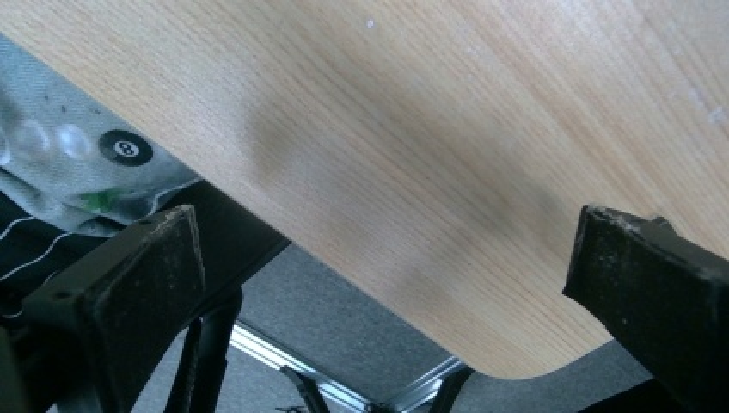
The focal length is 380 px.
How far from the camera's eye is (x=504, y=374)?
149 mm

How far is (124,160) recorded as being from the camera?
16.9cm

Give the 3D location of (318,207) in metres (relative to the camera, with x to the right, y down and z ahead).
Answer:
(-0.014, 0.000, 0.118)

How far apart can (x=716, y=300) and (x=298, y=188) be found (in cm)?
9.6

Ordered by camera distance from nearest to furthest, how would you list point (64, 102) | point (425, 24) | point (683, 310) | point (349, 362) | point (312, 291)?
point (683, 310), point (425, 24), point (64, 102), point (312, 291), point (349, 362)

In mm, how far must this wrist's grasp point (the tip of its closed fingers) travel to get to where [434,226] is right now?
15

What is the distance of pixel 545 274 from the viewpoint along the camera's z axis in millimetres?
126

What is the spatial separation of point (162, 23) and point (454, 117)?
0.261 ft

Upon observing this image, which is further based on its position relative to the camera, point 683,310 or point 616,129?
point 616,129

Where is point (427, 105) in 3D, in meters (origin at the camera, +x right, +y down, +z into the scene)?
(0.017, -0.027, 0.101)

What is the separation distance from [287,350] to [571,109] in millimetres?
1287

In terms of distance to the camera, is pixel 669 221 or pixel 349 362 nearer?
pixel 669 221

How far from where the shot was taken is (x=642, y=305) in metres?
0.07

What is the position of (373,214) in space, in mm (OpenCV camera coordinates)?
(3, 3, 118)

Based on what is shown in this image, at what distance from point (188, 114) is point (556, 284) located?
0.13 m

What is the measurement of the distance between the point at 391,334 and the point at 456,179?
116.2 cm

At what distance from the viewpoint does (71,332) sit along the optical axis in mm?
54

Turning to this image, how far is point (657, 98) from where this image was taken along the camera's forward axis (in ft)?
0.32

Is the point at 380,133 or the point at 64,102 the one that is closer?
the point at 380,133

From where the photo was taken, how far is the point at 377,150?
0.353ft

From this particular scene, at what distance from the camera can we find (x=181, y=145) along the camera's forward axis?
0.362ft

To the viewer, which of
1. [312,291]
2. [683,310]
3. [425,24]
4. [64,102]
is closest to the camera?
[683,310]

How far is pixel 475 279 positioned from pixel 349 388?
1.35 metres

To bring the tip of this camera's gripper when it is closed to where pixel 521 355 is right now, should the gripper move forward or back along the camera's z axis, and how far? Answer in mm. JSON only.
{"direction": "forward", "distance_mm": 31}

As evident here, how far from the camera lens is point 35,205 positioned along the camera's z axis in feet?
0.56

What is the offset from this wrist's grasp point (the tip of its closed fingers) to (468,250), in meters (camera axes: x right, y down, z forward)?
(0.025, 0.008, 0.010)

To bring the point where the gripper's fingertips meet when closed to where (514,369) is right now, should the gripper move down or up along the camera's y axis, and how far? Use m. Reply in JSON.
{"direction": "down", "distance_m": 0.058}
